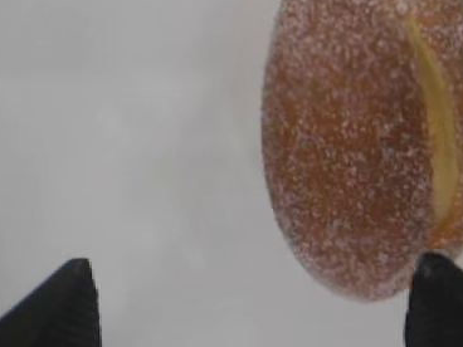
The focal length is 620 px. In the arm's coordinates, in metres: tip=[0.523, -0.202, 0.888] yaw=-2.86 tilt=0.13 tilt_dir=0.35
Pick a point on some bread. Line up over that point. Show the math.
Bread: at (379, 99)
Going straight down, the gripper lands at: (268, 174)
Error right in the picture: about 0.026 m
Error up in the picture: about 0.023 m
Picture right, in the arm's axes = (cos(yaw), sin(yaw)) = (cos(-2.86), sin(-2.86)) = (-0.961, -0.278)
Picture up, in the arm's axes = (-sin(yaw), cos(yaw)) = (0.278, -0.961)
Move = error right * picture right + error up * picture up = 0.026 * (-0.961, -0.278) + 0.023 * (0.278, -0.961) = (-0.019, -0.029) m
New position = tip + move = (0.523, -0.202) + (-0.019, -0.029) = (0.504, -0.231) m
Length of the move = sqrt((-0.019)^2 + (-0.029)^2) = 0.035 m
Lined up before the move (within 0.02 m)? 0.035 >= 0.02, so no
